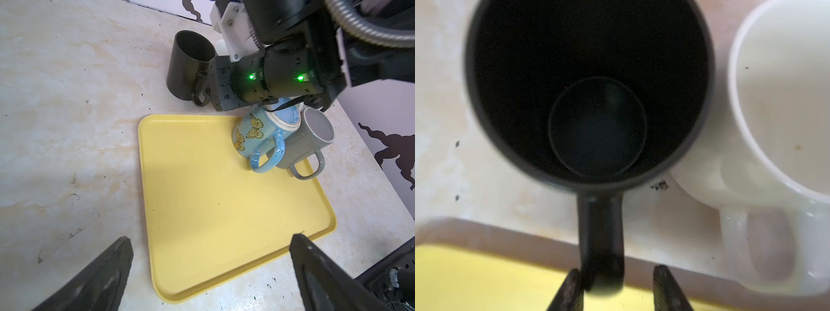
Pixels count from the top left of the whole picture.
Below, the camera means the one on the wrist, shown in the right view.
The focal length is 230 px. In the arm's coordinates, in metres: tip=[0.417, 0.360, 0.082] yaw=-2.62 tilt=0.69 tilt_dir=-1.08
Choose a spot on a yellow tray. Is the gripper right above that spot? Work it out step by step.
Yellow tray: at (456, 302)
Where the gripper would land: (614, 279)
Offset right in the image ~ -0.097 m
Offset up in the image ~ -0.028 m
Image right, in the arm's axes = (cos(yaw), sin(yaw)) = (cos(-2.62), sin(-2.62)) = (-0.867, -0.498)
Image up, in the arm's axes = (-sin(yaw), cos(yaw)) = (0.498, -0.867)
Move = offset right * image right + offset up * image up = -0.097 * (-0.867, -0.498) + (-0.028) * (0.498, -0.867) = (0.070, 0.073) m
New position = tip + move = (0.417, 0.360) + (0.070, 0.073) = (0.487, 0.433) m
Length of the move = sqrt(0.070**2 + 0.073**2) = 0.101 m
Lined up (within 0.02 m)? 0.101 >= 0.02, so no
